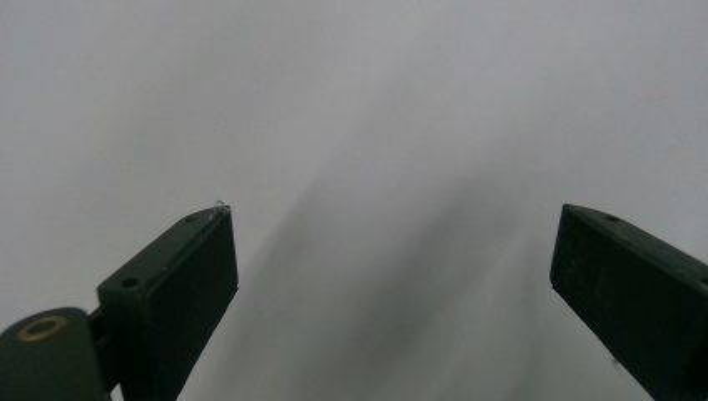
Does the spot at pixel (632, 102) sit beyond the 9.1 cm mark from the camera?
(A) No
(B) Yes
B
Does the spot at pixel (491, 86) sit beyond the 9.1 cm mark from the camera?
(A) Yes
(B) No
A
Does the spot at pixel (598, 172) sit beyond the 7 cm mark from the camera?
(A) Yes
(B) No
A
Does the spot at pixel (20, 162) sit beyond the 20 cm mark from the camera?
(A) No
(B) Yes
A
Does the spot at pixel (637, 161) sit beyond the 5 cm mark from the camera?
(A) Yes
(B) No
A
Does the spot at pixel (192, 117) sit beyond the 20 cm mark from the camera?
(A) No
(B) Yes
A
